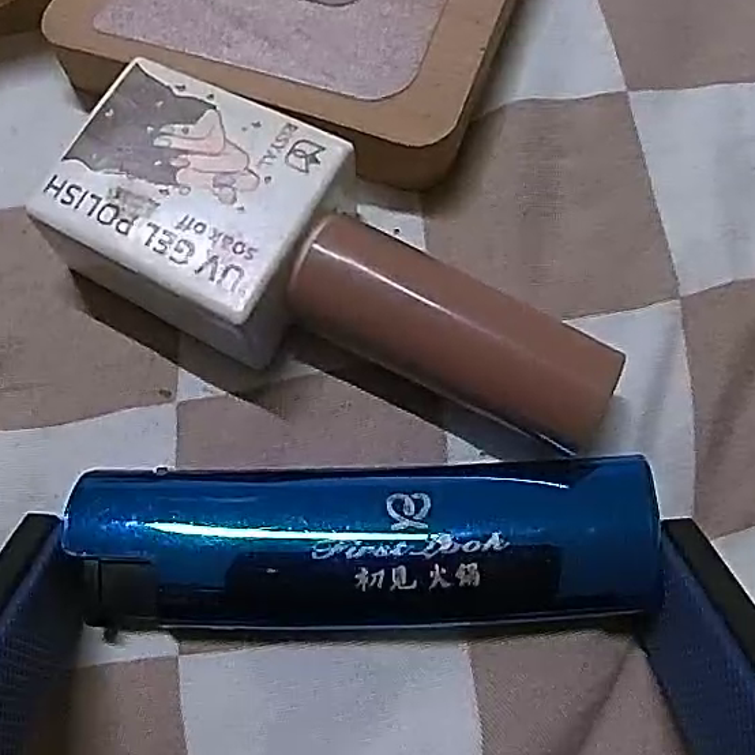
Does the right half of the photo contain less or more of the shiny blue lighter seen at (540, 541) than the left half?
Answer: more
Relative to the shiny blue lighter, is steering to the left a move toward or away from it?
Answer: away from
